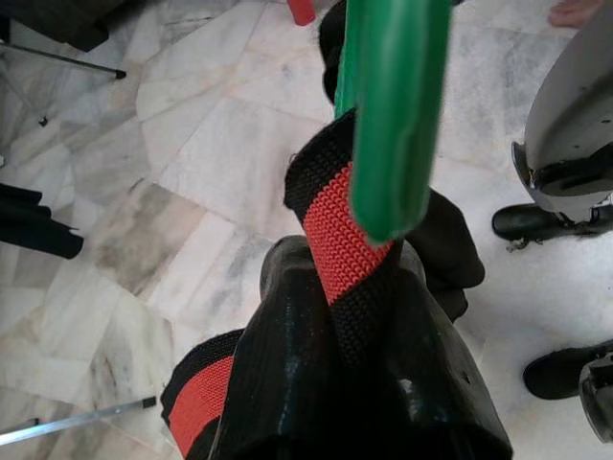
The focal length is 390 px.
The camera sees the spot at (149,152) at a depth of one hundred eighteen centimetres.
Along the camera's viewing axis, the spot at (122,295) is one hundred nine centimetres out.
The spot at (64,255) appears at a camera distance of one hundred eight centimetres.
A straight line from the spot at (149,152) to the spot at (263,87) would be forty-one centimetres long.
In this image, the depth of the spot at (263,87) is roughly one hundred eight centimetres.
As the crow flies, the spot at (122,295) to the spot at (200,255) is twenty-eight centimetres.
